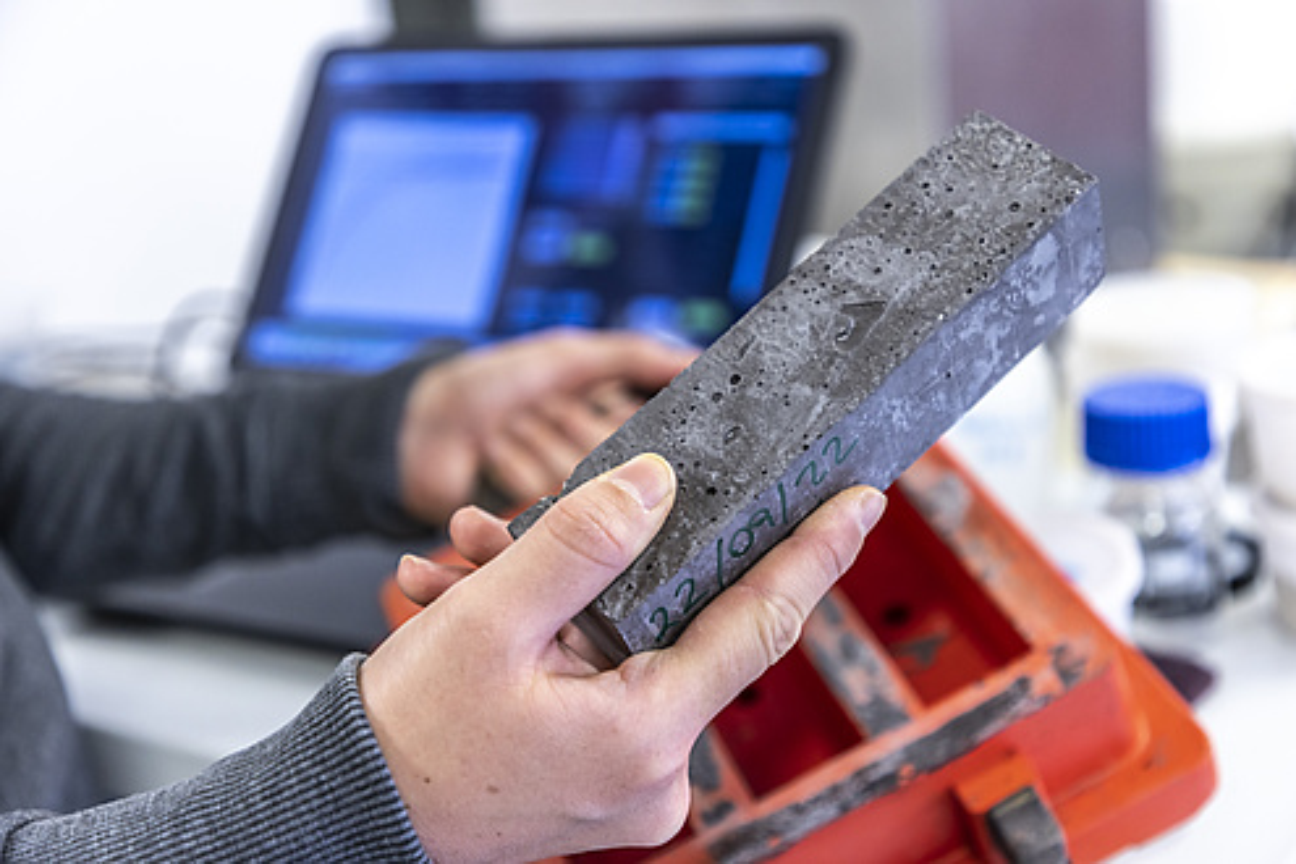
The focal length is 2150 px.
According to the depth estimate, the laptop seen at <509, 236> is 96.2 centimeters from the camera.
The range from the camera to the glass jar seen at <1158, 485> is 78.7 centimeters.
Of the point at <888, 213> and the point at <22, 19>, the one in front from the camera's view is the point at <888, 213>.
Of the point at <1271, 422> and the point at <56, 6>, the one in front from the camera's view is the point at <1271, 422>.
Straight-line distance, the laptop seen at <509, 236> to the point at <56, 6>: 41.7 centimeters.
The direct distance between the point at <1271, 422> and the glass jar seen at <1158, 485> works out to 6.1 centimeters.
